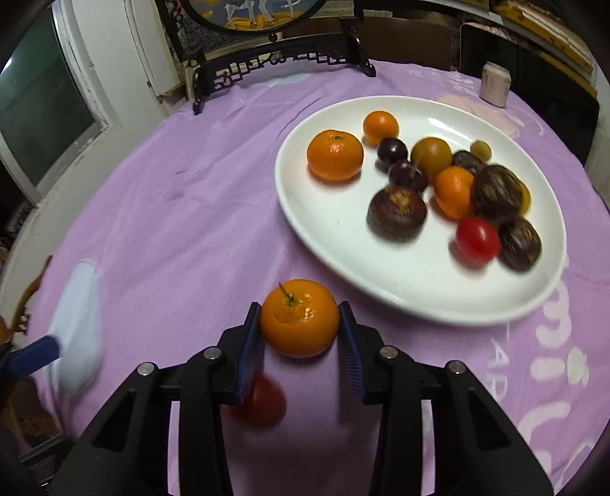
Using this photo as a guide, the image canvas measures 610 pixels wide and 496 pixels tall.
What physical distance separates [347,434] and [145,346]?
0.479 ft

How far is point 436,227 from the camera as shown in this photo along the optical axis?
0.148 meters

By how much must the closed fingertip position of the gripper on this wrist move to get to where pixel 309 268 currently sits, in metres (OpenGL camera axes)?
(0.004, 0.024, -0.022)

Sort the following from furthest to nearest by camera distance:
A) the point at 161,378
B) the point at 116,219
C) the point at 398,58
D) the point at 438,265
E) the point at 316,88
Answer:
1. the point at 398,58
2. the point at 316,88
3. the point at 116,219
4. the point at 438,265
5. the point at 161,378

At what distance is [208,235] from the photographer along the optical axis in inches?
7.02

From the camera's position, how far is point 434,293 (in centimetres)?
12.2

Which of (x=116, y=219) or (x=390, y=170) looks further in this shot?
(x=116, y=219)

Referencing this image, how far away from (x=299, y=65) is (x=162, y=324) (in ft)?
1.794

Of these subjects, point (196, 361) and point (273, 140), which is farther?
point (273, 140)

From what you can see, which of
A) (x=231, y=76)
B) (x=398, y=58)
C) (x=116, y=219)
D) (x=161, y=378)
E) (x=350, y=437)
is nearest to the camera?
(x=161, y=378)

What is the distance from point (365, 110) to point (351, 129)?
0.113 feet

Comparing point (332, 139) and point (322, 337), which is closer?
point (322, 337)

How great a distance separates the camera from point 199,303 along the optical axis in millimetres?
146

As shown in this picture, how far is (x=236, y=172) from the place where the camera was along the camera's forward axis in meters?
0.220

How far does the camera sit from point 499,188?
10.2cm

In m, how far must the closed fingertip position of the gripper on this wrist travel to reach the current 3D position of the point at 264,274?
0.040

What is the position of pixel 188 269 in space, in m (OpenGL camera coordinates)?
(-0.087, -0.016, -0.162)

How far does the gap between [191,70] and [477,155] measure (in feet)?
5.014

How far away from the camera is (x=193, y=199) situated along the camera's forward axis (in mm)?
208

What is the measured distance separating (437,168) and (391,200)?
0.058 m

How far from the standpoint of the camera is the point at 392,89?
12.46 inches

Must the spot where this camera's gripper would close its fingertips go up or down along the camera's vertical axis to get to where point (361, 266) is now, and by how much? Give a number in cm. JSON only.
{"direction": "up", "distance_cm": 2.6}

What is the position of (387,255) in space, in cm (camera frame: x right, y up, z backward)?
(5.4, -0.4, -14.3)

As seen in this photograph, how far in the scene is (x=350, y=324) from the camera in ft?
0.326

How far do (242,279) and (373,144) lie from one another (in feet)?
0.559

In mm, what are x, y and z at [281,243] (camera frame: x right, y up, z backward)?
(-15, 4, -164)

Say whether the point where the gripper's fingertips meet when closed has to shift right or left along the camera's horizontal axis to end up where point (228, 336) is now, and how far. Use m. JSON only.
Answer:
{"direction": "left", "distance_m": 0.033}
